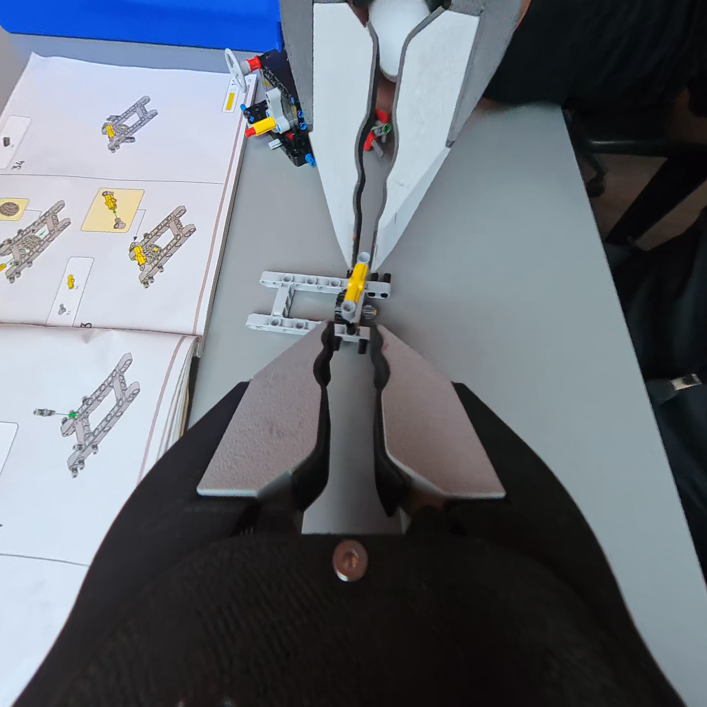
Question: Of the blue box located at (133, 19) and the open instruction booklet located at (115, 268), which has the smaller depth?
Answer: The open instruction booklet

Question: distance camera the surface at (681, 481)
Answer: Approx. 225 mm

Question: Can you tell me which is farther away, the surface at (644, 42) or the surface at (25, 590)?
Answer: The surface at (644, 42)

Question: Work out how much farther the surface at (609, 210) lies from the camera than the surface at (24, 547) does.
Answer: Approx. 1013 mm

Question: Please report the distance between the lens and the surface at (18, 455).
Answer: Approx. 155 mm

Question: Depth reading at the surface at (2, 499)?
Answer: Approx. 149 mm

